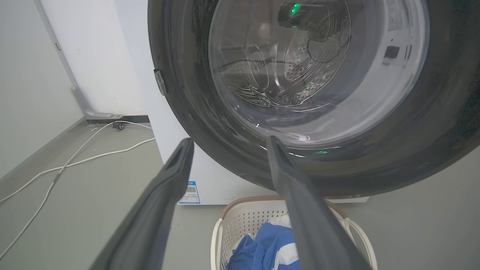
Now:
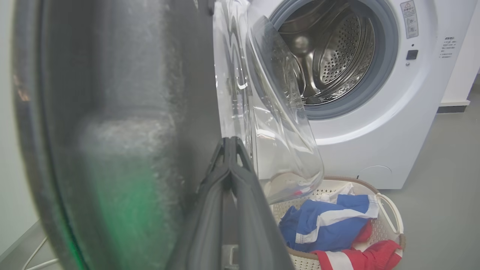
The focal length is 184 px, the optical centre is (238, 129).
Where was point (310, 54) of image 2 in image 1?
[275, 46]
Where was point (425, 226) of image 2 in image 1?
[389, 245]
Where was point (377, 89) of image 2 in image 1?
[351, 93]
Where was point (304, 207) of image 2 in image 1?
[262, 234]
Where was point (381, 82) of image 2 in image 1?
[357, 85]
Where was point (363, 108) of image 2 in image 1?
[334, 115]
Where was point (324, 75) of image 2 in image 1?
[289, 72]
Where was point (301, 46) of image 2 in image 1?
[264, 35]
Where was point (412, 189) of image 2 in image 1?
[375, 201]
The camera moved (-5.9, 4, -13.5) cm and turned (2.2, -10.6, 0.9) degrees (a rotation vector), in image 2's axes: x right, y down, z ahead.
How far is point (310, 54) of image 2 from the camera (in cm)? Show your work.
In image 1: (275, 46)
Lens distortion: small
Without the rotation = (275, 46) rotated by (-2.2, 10.6, -0.9) degrees = (310, 49)
Shift in y = 49 - 54 = -5 px, too small to triangulate
Depth by eye ≈ 80.5 cm
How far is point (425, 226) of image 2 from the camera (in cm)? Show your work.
In image 1: (389, 245)
Lens distortion: too large to triangulate
Depth by eye ≈ 52.8 cm
